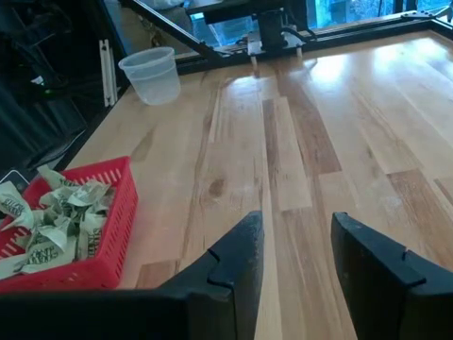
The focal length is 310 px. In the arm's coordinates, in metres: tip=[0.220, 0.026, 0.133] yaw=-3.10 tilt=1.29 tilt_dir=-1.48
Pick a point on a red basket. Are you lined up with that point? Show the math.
Red basket: pixel (93, 273)
Where the gripper would land if it went straight down: below the image
Error right in the image ≈ -0.181 m
Error up in the image ≈ 0.073 m
Image right, in the arm's axes = (cos(yaw), sin(yaw)) = (cos(-3.10), sin(-3.10)) = (-0.999, -0.042)
Image up, in the arm's axes = (-sin(yaw), cos(yaw)) = (0.042, -0.999)
Move = error right × image right + error up × image up = -0.181 × (-0.999, -0.042) + 0.073 × (0.042, -0.999) = (0.184, -0.065) m
New position = tip + move = (0.220, 0.026) + (0.184, -0.065) = (0.404, -0.039) m
Distance to move = √(0.184² + (-0.065)²) = 0.195 m
Lined up (within 0.02 m)? 0.195 ≥ 0.02, so no
